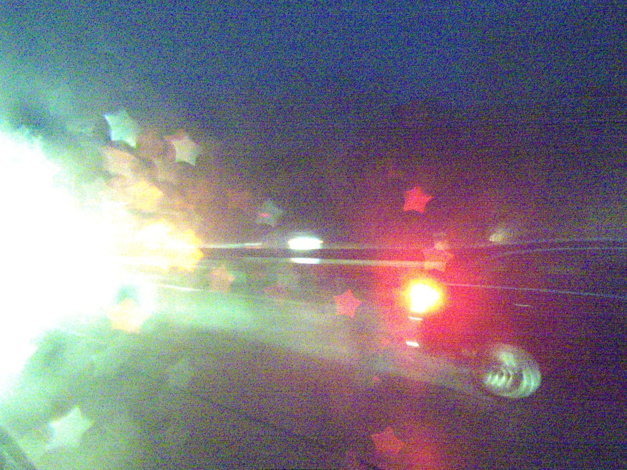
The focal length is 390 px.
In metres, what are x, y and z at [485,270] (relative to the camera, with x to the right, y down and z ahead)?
(1.68, 0.33, 3.89)

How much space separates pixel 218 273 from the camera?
12409 mm

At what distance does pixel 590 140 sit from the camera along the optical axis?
25522mm

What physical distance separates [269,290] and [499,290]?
7.37 m

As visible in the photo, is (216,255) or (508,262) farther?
(216,255)

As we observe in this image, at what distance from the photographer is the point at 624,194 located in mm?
23309

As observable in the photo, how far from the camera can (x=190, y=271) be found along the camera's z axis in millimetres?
13163

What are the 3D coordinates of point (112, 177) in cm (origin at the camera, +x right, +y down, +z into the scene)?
(-3163, -875, 6046)

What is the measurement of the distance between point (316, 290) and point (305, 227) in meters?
25.8

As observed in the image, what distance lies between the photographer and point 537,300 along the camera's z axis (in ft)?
11.1

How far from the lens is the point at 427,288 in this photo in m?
3.98

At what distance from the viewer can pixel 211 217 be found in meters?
45.7

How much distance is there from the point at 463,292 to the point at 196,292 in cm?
877

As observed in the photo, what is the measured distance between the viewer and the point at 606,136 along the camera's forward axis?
23.3 metres

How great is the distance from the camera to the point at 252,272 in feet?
35.2

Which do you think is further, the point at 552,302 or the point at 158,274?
the point at 158,274

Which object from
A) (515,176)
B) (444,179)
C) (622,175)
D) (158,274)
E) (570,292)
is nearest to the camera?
(570,292)

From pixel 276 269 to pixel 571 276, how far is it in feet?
24.7

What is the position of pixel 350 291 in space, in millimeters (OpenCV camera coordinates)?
(873, 1304, 9267)

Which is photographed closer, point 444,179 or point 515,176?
point 515,176

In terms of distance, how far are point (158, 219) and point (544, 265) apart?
1074 inches

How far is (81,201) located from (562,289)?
85487mm

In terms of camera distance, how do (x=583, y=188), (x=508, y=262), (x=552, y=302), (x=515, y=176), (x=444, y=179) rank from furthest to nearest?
1. (x=444, y=179)
2. (x=515, y=176)
3. (x=583, y=188)
4. (x=508, y=262)
5. (x=552, y=302)
